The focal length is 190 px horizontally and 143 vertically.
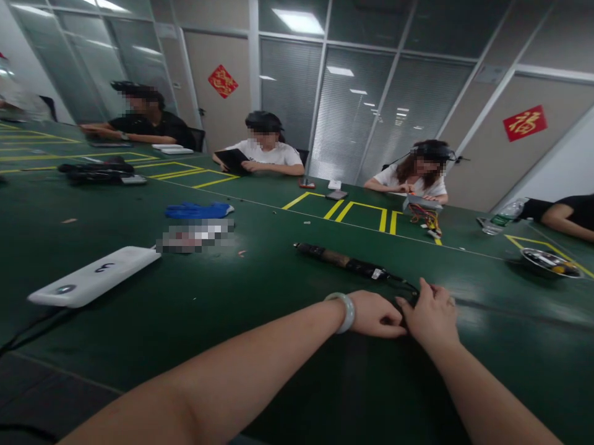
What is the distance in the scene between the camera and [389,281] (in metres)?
0.42

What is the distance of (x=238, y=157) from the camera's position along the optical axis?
3.839 ft

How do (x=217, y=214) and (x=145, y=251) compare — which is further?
(x=217, y=214)

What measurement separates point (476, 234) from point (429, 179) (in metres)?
0.55

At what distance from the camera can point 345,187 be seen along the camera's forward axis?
43.09 inches

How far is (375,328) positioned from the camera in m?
0.28

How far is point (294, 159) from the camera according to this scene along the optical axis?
129.3 cm

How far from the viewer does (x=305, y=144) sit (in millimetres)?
5906

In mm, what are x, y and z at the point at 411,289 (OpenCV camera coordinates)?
(260, 207, 393)

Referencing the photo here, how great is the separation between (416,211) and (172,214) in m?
0.87

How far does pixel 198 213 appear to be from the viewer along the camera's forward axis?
2.152 feet

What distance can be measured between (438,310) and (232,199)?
792 mm

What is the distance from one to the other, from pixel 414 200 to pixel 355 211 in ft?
1.08

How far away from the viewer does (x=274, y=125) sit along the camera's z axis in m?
1.23

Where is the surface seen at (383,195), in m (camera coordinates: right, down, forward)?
(0.528, -0.224, 1.086)

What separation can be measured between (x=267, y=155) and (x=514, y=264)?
4.929 feet

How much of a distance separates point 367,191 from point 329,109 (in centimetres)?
249.4

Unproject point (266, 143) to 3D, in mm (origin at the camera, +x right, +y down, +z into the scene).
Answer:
(-181, -664, 1275)

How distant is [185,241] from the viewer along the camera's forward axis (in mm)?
554
